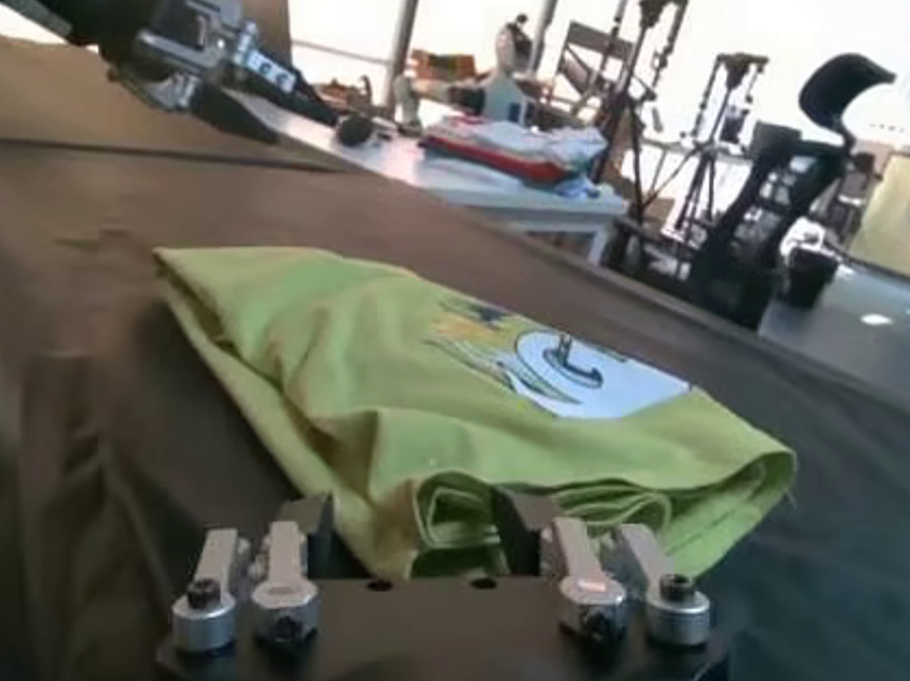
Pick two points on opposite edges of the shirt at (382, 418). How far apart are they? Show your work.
True span ≈ 24.6 cm
Endpoints: (192, 345), (725, 552)
Apparent span = √((725 − 192)² + (552 − 345)²) = 572 px
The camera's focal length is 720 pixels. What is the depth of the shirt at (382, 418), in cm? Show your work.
Distance from the camera = focal length × true span / apparent span = 720 × 24.6 / 572 = 31.0 cm
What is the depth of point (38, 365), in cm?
30.9
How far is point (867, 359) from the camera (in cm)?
385.7
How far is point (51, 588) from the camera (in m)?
0.218
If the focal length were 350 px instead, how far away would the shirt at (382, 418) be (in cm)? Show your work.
Distance from the camera = focal length × true span / apparent span = 350 × 24.6 / 572 = 15.1 cm
